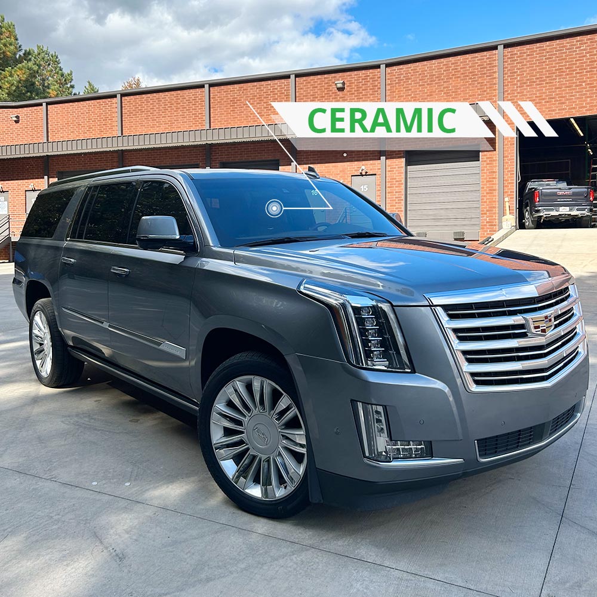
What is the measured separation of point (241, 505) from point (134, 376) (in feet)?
5.17

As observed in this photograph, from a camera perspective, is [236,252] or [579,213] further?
[579,213]

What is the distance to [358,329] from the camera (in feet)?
9.01

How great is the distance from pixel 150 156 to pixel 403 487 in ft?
87.1

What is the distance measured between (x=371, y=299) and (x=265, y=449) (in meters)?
1.04

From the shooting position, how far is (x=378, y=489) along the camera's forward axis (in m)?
2.75

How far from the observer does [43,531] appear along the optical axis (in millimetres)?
3152

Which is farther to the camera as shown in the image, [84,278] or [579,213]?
[579,213]

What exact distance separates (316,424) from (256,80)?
24.4 metres

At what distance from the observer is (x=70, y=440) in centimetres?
447

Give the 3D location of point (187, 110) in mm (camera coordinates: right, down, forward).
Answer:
(-4763, -8031, 26656)

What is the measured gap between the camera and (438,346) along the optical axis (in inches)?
107

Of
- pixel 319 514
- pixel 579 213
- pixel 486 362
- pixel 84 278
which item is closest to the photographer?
pixel 486 362

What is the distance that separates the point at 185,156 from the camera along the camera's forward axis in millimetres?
26688

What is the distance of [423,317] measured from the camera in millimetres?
2721

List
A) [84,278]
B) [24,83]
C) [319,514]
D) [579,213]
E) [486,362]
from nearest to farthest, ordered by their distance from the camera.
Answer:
[486,362] → [319,514] → [84,278] → [579,213] → [24,83]

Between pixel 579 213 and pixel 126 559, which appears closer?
pixel 126 559

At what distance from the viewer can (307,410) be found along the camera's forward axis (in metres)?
2.90

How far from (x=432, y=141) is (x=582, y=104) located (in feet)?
16.6

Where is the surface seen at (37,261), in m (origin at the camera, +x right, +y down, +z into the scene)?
(-2.46, -0.35, 5.87)

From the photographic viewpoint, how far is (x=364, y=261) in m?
3.22

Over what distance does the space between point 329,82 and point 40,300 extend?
2037 cm

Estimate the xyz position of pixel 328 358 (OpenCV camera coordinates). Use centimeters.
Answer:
(13, 27, 279)
